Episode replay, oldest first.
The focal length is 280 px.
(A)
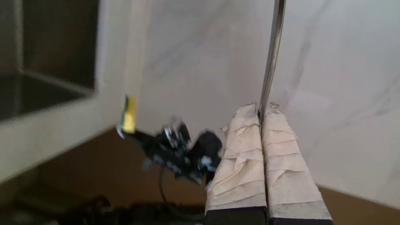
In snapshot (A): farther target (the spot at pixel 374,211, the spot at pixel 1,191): The spot at pixel 1,191.
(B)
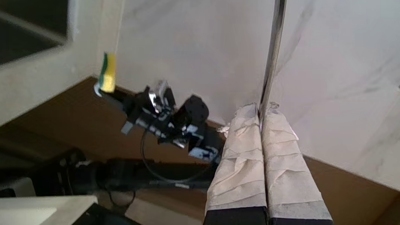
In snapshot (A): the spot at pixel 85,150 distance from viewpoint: 1.63 m.
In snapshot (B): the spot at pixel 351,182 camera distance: 1.42 m.
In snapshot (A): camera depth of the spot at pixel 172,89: 0.83 m.
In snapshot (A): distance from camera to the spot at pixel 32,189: 1.73 m.
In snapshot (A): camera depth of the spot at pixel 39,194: 1.69 m.
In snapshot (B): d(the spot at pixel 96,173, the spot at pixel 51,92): 0.25 m.
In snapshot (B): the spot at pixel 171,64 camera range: 0.77 m.
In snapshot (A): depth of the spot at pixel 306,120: 0.73 m.
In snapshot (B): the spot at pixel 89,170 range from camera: 0.78 m.
